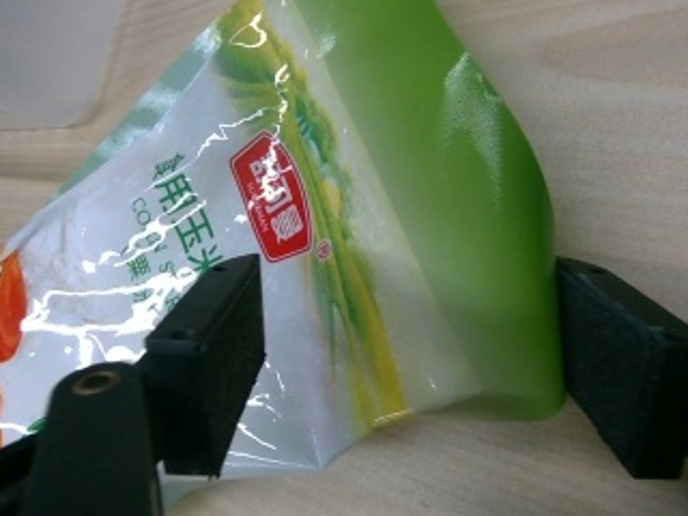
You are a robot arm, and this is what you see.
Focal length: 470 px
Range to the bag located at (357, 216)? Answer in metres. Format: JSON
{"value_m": 0.096}

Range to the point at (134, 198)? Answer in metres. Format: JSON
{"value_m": 0.152}

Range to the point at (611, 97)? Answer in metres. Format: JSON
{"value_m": 0.108}

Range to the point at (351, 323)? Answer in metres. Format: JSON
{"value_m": 0.106}

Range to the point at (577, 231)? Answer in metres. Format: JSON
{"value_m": 0.107}

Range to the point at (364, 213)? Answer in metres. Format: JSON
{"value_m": 0.095}

